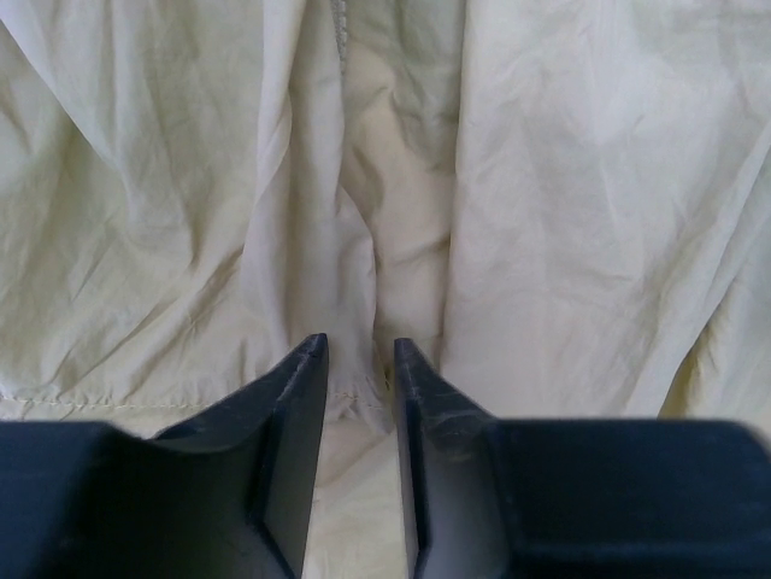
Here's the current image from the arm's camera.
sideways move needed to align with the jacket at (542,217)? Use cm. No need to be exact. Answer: Something like 5 cm right.
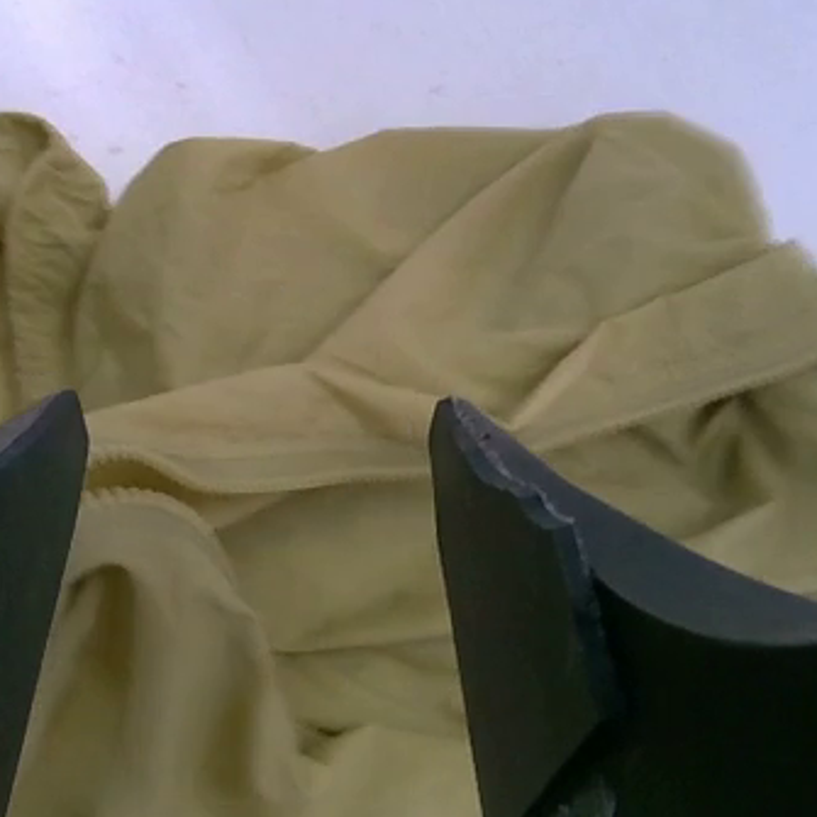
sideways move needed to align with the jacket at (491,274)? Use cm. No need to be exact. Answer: Something like 8 cm right.
